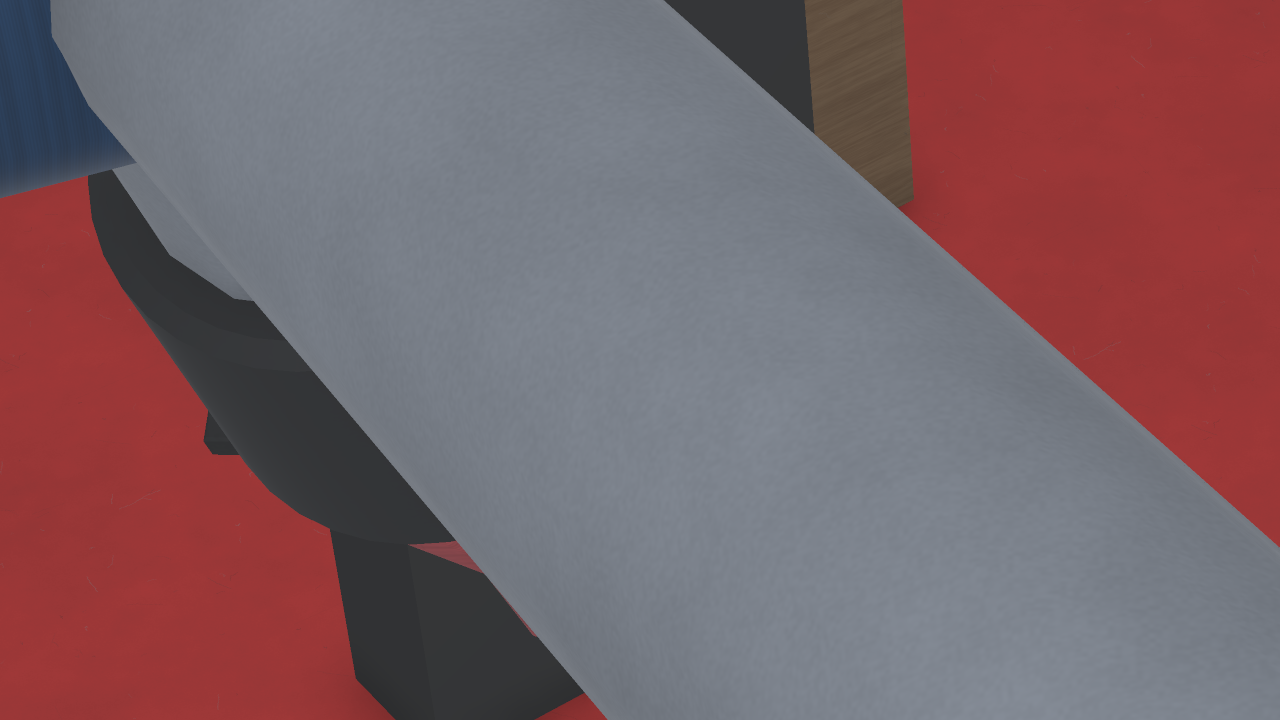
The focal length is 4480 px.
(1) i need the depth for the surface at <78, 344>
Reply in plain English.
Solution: 2.38 metres or so.
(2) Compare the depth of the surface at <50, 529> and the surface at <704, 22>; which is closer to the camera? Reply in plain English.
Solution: The surface at <704, 22>, by the look of it.
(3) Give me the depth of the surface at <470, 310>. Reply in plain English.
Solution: Approximately 0.42 metres.
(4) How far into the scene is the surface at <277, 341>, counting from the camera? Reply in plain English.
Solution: Estimated at 0.59 metres.
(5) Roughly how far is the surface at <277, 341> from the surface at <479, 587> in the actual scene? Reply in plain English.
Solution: roughly 1.48 metres
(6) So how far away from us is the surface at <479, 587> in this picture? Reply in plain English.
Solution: Close to 2.06 metres.
